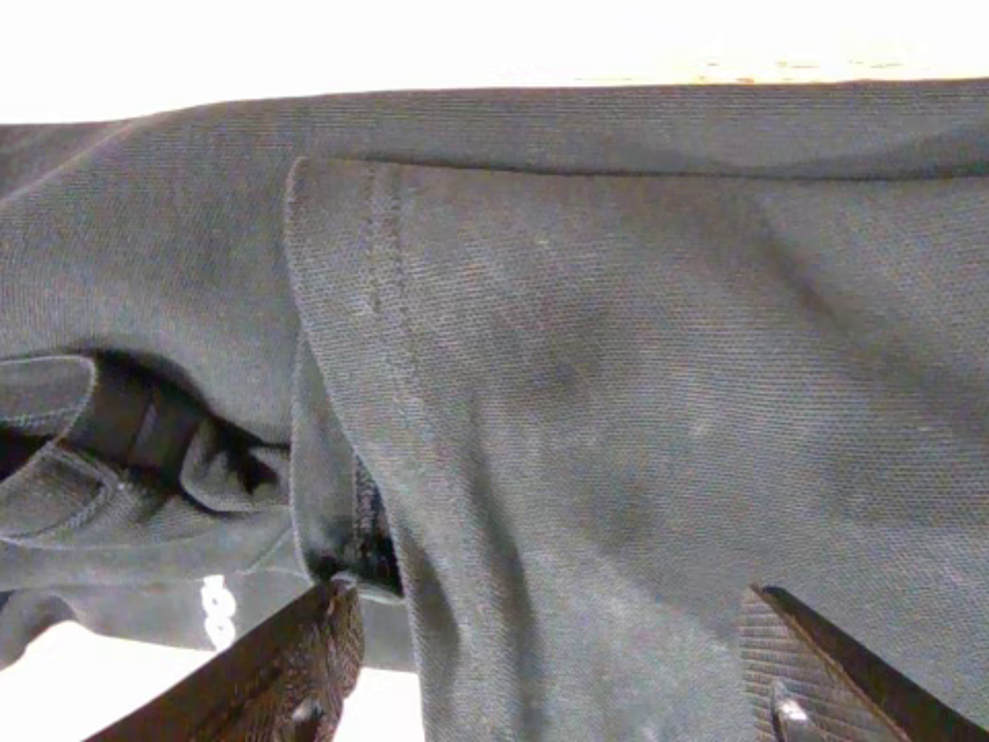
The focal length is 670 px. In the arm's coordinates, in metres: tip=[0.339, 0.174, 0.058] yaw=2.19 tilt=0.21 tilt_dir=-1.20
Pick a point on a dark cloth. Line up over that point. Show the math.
Dark cloth: pixel (736, 339)
Going straight down, the gripper lands at: (601, 446)
Error right in the image ≈ 0.025 m
Error up in the image ≈ 0.025 m
Image right, in the arm's axes = (cos(yaw), sin(yaw)) = (cos(2.19), sin(2.19)) = (-0.580, 0.814)
Image up, in the arm's axes = (-sin(yaw), cos(yaw)) = (-0.814, -0.580)
Move = error right * image right + error up * image up = 0.025 * (-0.580, 0.814) + 0.025 * (-0.814, -0.580) = (-0.035, 0.006) m
Goal = tip + move = (0.339, 0.174) + (-0.035, 0.006) = (0.304, 0.180) m
Length of the move = sqrt((-0.035)^2 + 0.006^2) = 0.036 m
Lined up already (within 0.02 m)? 0.036 >= 0.02, so no
